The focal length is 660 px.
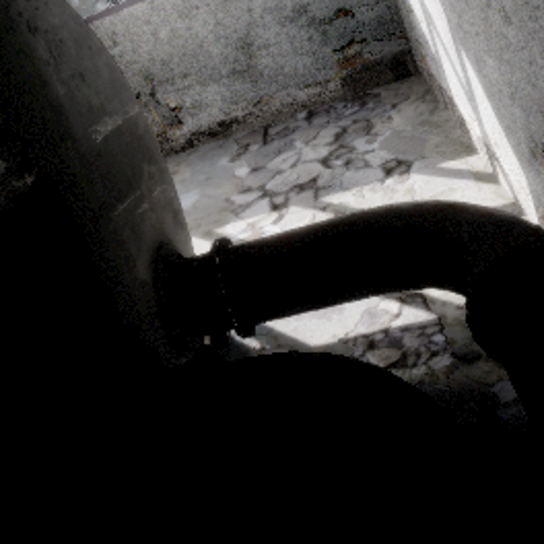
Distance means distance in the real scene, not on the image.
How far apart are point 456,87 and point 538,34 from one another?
3.64 metres

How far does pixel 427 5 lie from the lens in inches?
279

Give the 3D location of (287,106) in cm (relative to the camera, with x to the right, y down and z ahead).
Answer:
(24, -271, 1052)

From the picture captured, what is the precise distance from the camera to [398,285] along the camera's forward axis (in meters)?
4.74

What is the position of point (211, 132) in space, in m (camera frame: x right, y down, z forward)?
(-1.01, -2.35, 10.77)

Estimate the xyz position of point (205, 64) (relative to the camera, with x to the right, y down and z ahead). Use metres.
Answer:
(-1.05, -3.33, 10.13)

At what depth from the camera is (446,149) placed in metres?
7.95

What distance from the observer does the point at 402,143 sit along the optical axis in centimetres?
842

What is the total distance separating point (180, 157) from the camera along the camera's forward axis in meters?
10.8

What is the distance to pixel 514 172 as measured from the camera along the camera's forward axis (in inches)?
241

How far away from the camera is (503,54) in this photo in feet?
15.7

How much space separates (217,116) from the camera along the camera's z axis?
34.8ft

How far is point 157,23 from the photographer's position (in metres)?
9.74
